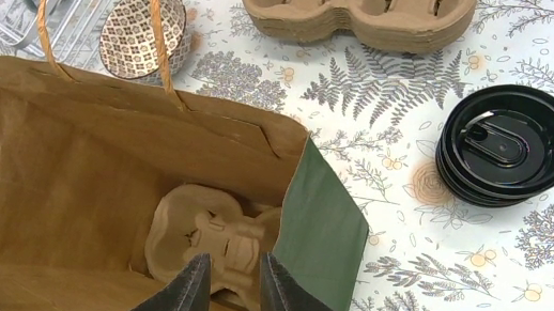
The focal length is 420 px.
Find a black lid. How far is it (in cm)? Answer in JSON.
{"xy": [507, 146], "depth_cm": 32.0}
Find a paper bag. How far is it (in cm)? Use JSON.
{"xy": [58, 161], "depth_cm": 31.2}
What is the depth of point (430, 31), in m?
0.35
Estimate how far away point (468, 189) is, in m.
0.33
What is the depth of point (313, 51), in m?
0.46
